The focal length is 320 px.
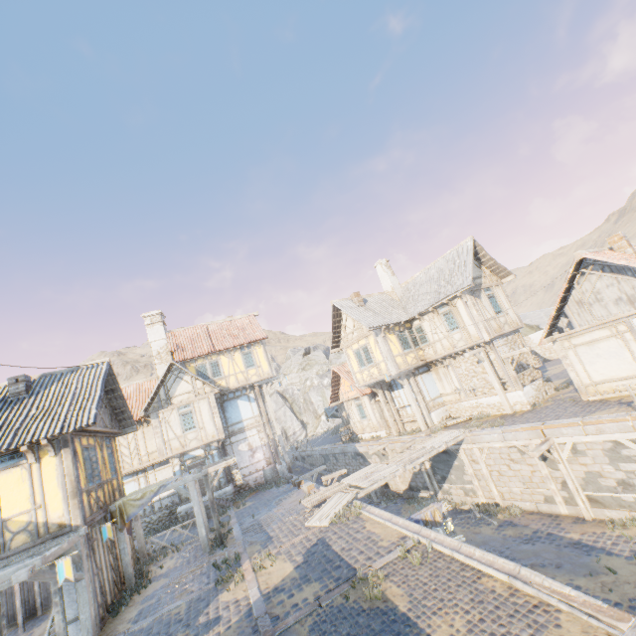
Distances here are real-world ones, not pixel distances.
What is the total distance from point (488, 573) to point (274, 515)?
35.2 ft

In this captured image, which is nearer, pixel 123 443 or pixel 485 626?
pixel 485 626

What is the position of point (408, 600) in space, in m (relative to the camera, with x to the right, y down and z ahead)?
(1.75, 5.43, 6.11)

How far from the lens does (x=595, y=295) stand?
1345 centimetres

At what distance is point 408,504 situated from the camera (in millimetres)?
18516

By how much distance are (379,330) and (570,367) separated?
9630mm

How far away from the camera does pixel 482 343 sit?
698 inches

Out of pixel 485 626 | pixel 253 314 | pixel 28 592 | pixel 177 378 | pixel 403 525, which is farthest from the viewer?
pixel 253 314

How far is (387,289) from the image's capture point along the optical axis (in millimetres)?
24250

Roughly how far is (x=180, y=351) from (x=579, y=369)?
23519mm

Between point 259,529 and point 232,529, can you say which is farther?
point 232,529

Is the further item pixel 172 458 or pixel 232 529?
pixel 172 458

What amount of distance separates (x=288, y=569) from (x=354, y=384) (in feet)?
53.1

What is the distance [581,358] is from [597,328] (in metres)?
1.53

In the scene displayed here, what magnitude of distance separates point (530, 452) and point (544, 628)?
8.57 metres

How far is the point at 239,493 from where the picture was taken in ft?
69.8

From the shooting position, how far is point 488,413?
1798cm

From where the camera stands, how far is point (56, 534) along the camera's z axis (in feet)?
31.6

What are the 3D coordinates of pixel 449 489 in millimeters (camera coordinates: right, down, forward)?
(7123, 9274, 17203)

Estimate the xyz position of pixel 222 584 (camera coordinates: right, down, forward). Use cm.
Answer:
(-288, 801, 955)

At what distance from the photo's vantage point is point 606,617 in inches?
172

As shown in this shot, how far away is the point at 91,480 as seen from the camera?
11508 mm

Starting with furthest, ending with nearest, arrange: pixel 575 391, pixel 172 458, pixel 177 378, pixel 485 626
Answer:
pixel 177 378 → pixel 172 458 → pixel 575 391 → pixel 485 626
